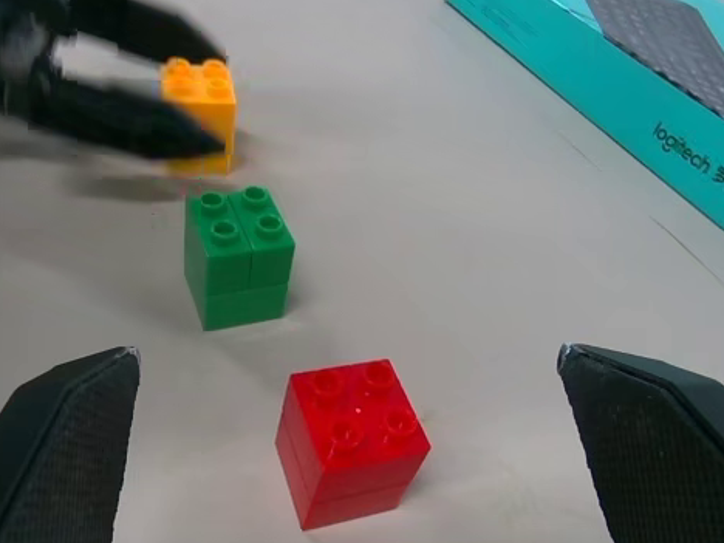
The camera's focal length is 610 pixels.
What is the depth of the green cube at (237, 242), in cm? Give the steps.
True size ~ 4.8 cm
Edges: (230, 191), (248, 323)
Size in the image = sqrt((248 - 230)**2 + (323 - 191)**2) = 133 px
Distance from the camera = focal length * true size / size in the image = 610 * 4.8 / 133 = 22.0 cm
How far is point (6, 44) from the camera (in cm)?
21.9
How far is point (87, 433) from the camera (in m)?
0.077
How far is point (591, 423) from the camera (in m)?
0.093
